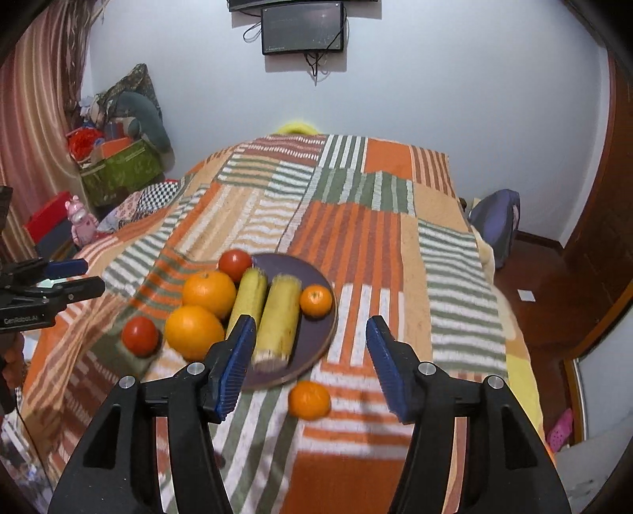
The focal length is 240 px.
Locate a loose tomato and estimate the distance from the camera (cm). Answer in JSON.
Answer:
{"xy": [139, 336], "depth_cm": 22.5}

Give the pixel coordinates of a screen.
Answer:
(302, 28)

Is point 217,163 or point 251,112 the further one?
point 251,112

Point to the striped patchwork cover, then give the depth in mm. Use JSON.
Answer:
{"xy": [356, 229], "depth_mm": 396}

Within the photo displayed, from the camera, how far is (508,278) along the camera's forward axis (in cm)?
105.5

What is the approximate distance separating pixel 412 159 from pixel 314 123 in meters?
0.816

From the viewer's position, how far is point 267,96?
107.0cm

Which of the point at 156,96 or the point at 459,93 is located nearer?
the point at 459,93

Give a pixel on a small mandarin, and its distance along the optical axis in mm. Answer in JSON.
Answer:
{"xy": [315, 300], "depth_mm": 254}

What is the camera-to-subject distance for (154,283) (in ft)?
1.046

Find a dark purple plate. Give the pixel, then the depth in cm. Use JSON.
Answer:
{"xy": [316, 344], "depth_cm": 23.5}

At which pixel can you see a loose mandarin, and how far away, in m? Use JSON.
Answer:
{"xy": [309, 399], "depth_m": 0.181}

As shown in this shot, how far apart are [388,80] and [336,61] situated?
0.271 meters

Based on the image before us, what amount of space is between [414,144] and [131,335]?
1.383 m

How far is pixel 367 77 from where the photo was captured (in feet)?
3.027

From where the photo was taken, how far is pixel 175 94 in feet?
3.503

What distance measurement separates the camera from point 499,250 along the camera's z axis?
102.7 centimetres

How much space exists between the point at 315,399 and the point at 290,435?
41 mm

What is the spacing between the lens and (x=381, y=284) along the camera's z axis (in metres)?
0.304

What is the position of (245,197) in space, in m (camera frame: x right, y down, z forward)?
(-0.125, -0.127, 0.454)

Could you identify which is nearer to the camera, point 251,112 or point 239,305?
point 239,305

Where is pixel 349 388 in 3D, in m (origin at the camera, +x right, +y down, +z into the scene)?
(0.039, 0.121, 0.210)

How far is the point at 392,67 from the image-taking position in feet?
2.809
